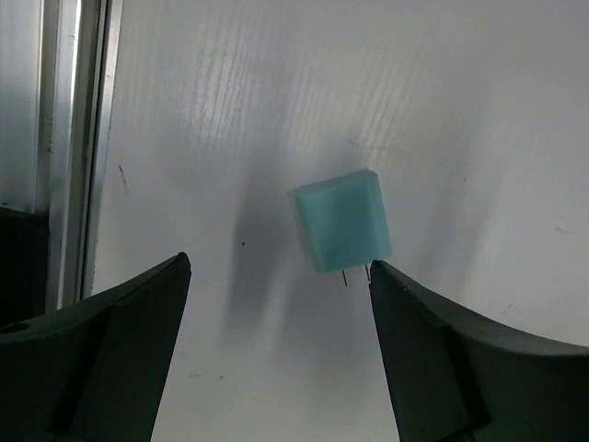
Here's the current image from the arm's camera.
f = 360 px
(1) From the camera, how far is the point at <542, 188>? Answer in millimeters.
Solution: Depth: 193 millimeters.
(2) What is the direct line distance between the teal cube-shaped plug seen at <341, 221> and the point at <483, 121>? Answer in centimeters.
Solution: About 9.0 centimeters apart.
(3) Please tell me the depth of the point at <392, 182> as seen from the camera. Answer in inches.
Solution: Roughly 7.6 inches.
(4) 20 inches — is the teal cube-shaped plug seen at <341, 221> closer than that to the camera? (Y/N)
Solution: Y
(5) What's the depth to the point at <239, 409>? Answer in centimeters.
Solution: 23.9 centimeters.
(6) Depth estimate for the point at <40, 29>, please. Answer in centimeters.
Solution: It's roughly 17.3 centimeters from the lens.
